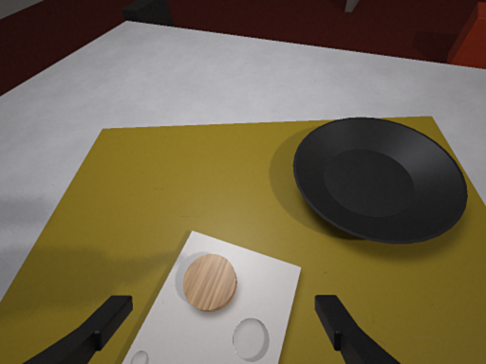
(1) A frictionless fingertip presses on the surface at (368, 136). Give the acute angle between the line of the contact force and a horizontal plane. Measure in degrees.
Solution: 58
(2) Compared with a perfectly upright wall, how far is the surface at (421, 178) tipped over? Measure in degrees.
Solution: 64
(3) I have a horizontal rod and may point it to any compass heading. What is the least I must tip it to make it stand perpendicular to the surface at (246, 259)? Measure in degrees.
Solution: 90
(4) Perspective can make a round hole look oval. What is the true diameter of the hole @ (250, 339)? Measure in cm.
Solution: 2.9
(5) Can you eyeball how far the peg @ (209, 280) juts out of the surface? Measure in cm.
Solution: 1.0
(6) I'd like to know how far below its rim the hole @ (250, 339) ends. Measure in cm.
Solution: 0.4
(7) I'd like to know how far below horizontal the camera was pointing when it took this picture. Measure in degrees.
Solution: 54
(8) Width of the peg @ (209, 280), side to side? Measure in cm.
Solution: 4.6
